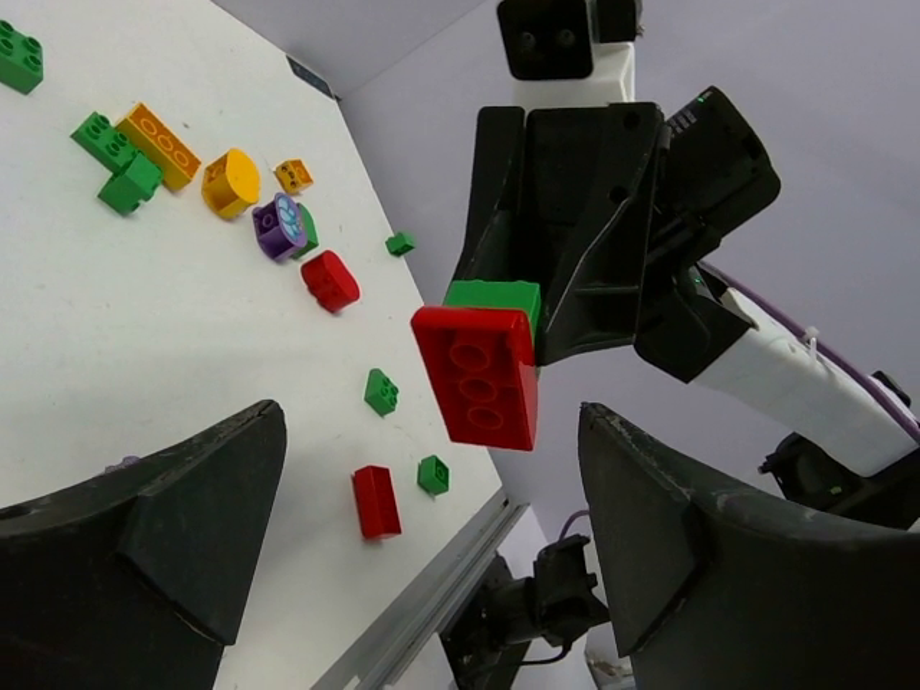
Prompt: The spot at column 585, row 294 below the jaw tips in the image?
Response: No.

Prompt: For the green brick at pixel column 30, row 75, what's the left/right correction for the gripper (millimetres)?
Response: About 276 millimetres to the left.

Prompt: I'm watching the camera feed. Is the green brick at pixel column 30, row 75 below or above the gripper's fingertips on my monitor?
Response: The green brick at pixel column 30, row 75 appears above the gripper's fingertips in the picture.

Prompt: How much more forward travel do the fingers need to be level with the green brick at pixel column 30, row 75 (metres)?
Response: Around 0.294 metres to go.

